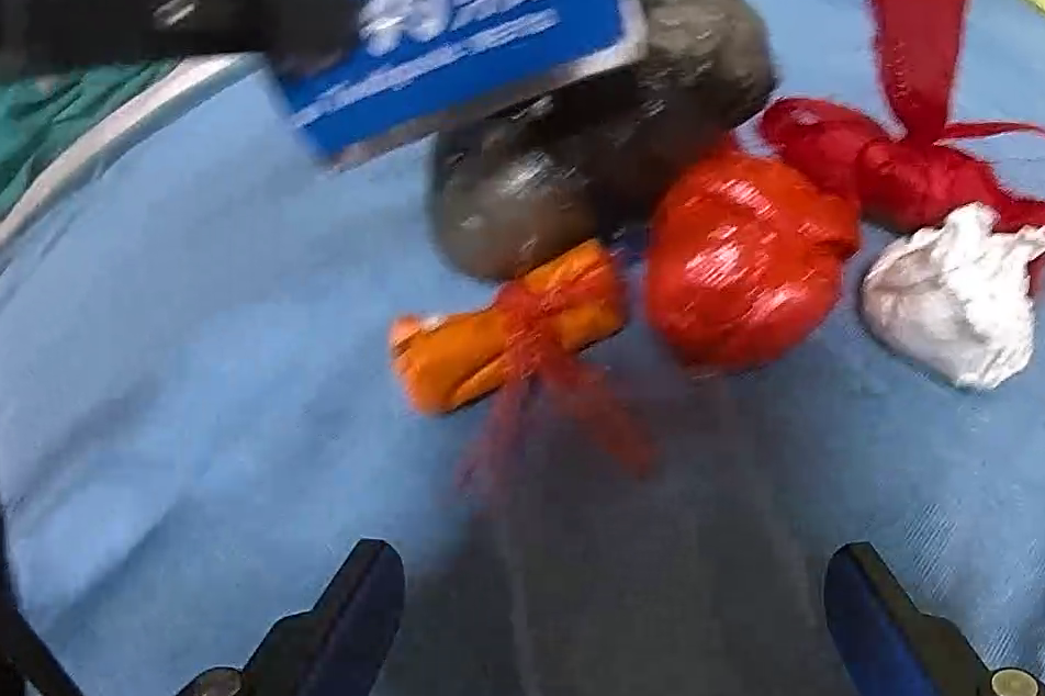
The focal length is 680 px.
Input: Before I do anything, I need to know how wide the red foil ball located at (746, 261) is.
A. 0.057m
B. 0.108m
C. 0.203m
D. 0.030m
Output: A
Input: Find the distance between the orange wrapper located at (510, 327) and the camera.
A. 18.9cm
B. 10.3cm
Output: A
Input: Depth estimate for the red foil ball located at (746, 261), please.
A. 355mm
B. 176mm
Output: B
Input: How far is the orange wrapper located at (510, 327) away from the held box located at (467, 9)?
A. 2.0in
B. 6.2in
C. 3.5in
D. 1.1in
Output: C
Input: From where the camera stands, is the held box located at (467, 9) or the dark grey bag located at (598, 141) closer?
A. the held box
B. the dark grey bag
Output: A
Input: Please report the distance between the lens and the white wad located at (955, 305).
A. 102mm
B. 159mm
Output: B
